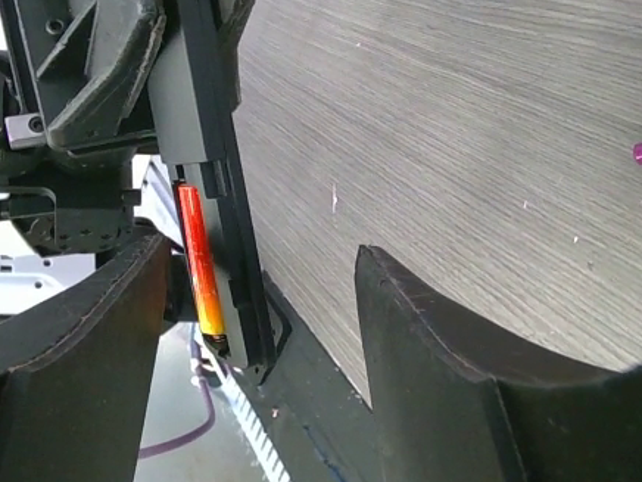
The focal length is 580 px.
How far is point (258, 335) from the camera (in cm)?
15.0
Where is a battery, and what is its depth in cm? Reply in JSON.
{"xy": [198, 257], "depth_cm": 15.2}
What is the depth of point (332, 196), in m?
0.460
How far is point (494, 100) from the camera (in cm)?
34.5
